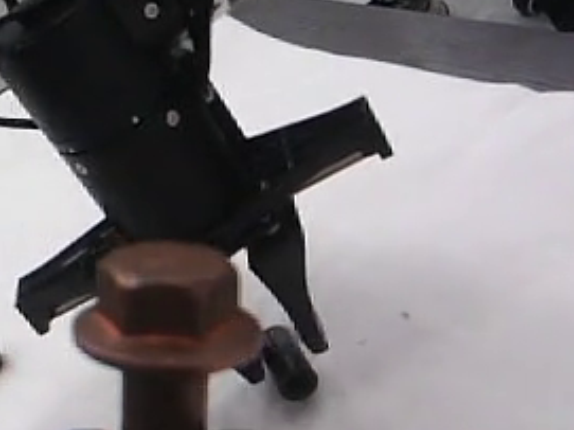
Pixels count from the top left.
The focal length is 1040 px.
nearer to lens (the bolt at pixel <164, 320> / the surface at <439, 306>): bolt at pixel <164, 320>
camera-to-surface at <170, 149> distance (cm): 36.4
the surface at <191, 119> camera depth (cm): 36.7
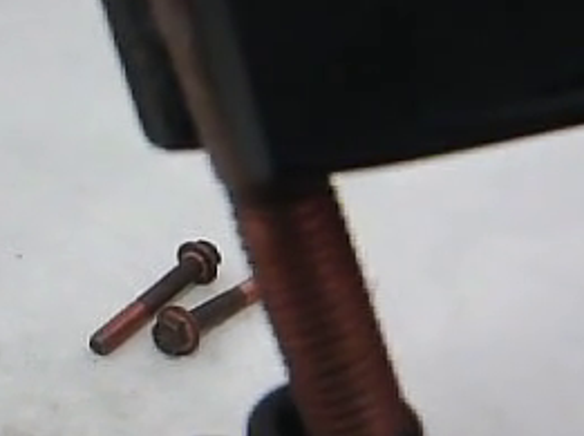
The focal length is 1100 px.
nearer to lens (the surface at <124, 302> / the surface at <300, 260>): surface at <300, 260>
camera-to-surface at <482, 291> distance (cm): 50.9
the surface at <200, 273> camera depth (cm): 46.1
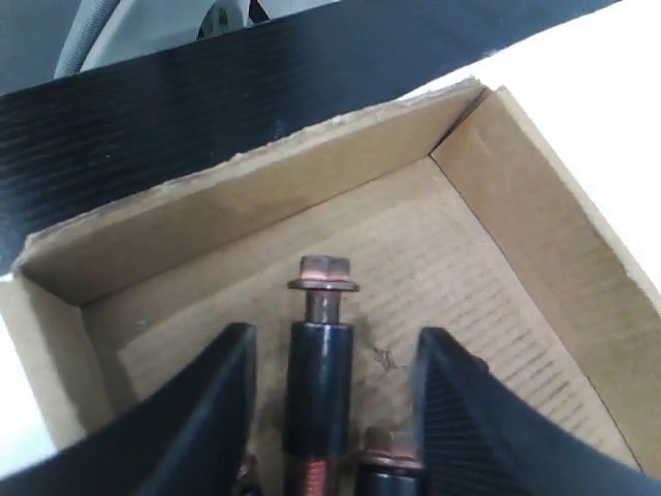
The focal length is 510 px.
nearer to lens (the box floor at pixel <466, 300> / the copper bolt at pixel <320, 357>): copper bolt
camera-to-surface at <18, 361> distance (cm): 10.5
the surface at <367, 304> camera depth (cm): 17.2
